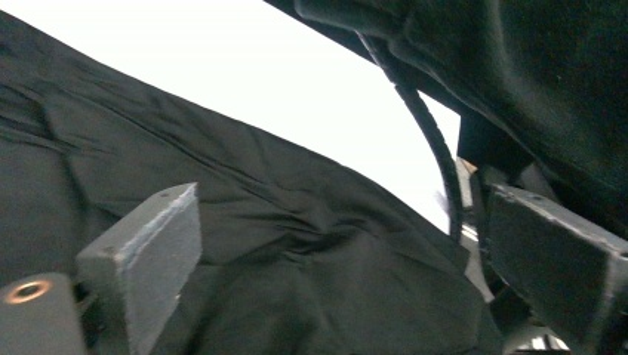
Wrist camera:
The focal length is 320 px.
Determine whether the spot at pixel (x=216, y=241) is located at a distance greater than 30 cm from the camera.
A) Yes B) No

B) No

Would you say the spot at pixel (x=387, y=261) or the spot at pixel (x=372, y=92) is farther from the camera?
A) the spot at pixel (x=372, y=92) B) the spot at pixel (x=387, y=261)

A) the spot at pixel (x=372, y=92)

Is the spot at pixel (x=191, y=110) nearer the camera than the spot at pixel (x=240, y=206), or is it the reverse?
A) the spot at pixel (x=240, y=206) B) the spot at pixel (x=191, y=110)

A) the spot at pixel (x=240, y=206)

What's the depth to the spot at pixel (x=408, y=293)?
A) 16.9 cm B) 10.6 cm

A) 16.9 cm

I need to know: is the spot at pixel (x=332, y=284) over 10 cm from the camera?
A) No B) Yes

B) Yes

